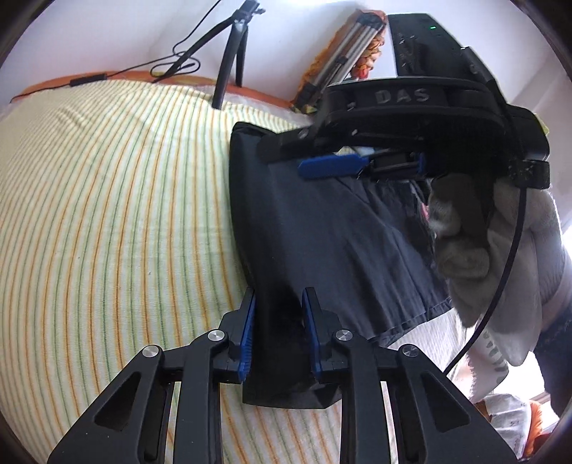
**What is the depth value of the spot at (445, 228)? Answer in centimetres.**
Roughly 10.0 centimeters.

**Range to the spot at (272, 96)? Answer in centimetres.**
Roughly 42.2 centimeters.

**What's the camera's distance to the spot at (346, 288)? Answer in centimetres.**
Depth: 17.8 centimeters.

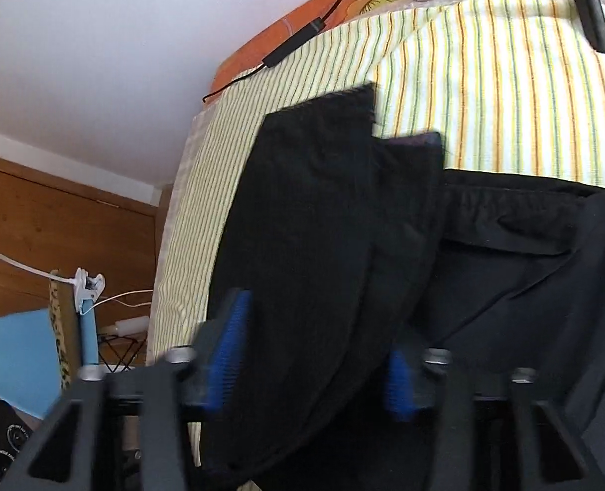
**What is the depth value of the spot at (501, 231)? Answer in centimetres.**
Roughly 10.4 centimeters.

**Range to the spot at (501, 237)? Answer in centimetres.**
Roughly 10.4 centimeters.

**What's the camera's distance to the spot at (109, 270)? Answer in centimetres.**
Depth: 119.7 centimeters.

